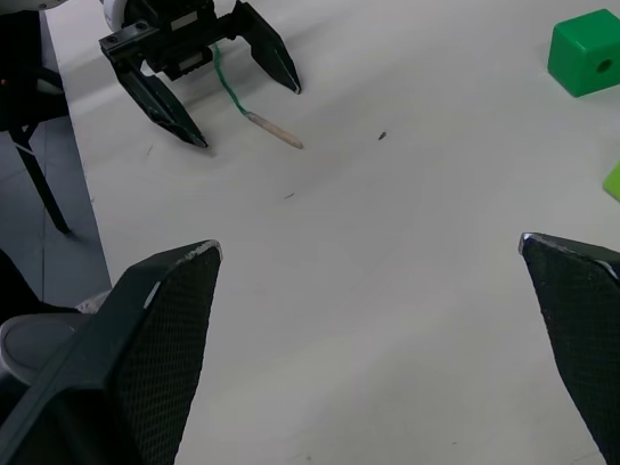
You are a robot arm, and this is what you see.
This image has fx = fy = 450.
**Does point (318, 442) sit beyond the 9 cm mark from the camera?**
Yes

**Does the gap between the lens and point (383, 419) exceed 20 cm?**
No

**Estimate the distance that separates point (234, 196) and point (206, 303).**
16 cm

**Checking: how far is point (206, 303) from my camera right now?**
10 cm

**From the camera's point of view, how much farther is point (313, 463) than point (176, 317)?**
8 cm

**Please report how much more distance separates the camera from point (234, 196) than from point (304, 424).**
8 cm

